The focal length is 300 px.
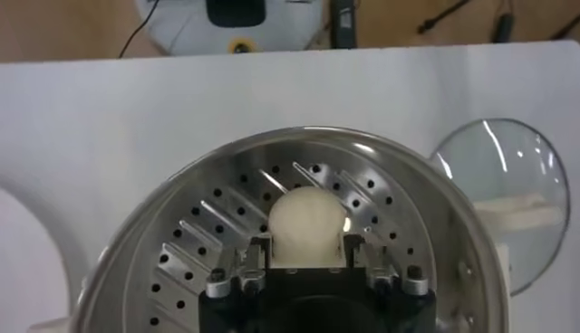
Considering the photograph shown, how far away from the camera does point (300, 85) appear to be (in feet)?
1.342

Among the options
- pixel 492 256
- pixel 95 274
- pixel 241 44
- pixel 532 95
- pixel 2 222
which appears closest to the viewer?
pixel 95 274

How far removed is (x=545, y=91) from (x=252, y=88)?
48.2 cm

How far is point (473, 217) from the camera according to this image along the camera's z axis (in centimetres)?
21.1

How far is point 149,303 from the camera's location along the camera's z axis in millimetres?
242

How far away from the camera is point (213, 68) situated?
1.265 feet

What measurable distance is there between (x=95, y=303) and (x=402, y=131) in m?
0.410

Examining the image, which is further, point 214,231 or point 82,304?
point 214,231

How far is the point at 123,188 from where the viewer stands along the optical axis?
0.367 meters

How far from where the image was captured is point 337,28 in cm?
110.4

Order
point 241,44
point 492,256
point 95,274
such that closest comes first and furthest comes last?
point 95,274 → point 492,256 → point 241,44

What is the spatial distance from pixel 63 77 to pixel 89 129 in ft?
0.219

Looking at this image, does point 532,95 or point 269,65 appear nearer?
point 269,65

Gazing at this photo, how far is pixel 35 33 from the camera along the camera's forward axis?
951 millimetres

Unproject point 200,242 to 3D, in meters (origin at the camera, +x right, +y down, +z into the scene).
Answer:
(-0.077, 0.059, 0.251)

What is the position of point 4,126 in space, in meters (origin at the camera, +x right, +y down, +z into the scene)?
(-0.329, -0.052, 0.339)

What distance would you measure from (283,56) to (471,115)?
30.7 cm

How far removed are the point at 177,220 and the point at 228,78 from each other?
21.7 cm

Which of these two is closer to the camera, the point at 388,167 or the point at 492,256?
the point at 492,256

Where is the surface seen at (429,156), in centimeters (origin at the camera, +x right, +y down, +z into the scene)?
(20.7, -2.4, 45.1)

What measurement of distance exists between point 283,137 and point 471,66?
41.3 centimetres

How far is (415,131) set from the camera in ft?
1.461

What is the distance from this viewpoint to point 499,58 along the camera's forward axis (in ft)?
1.545
